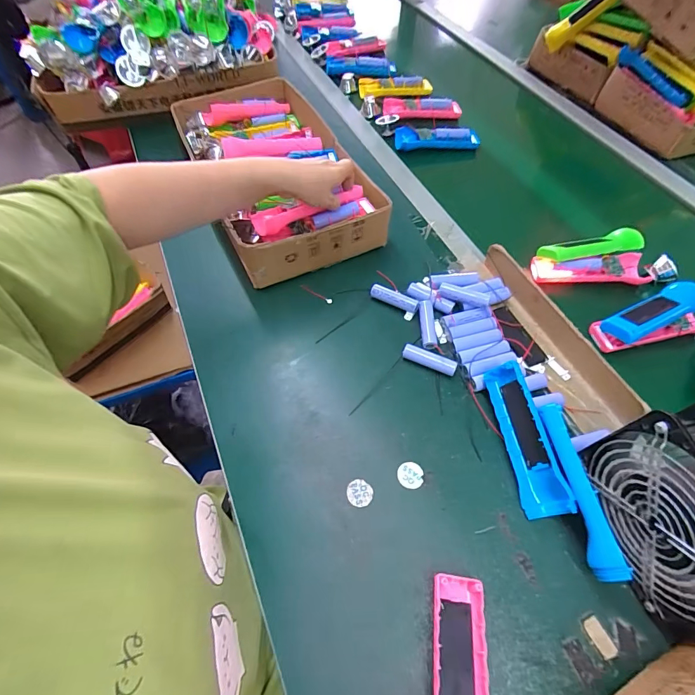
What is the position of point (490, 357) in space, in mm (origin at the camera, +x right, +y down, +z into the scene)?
(175, 12, 472)

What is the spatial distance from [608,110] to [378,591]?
975 mm

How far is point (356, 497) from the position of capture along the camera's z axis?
39.9 centimetres

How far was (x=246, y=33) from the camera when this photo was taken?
76.0 cm

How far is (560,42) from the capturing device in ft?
2.708

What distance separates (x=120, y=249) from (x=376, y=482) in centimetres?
33.7

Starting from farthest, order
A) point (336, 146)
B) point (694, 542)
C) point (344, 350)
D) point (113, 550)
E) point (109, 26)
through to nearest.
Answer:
point (109, 26) > point (336, 146) > point (344, 350) > point (694, 542) > point (113, 550)

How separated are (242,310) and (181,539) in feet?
1.121

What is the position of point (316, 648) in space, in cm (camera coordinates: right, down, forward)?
(-2.7, 26.1, 33.6)

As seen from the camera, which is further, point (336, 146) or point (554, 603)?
point (336, 146)

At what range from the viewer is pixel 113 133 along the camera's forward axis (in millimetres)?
732

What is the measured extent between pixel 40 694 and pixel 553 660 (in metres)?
0.369

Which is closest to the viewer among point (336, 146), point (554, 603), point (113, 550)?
point (113, 550)

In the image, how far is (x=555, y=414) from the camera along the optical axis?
386mm

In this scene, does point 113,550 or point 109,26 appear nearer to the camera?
point 113,550

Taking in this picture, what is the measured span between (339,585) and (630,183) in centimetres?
100.2

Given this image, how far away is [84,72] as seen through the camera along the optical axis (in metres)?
0.664

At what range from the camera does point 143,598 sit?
0.662 ft

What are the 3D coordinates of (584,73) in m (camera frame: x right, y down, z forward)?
(0.511, -0.588, 0.831)

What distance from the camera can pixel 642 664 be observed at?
1.070ft

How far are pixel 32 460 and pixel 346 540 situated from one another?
10.86 inches

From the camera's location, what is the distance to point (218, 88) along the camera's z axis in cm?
74.2
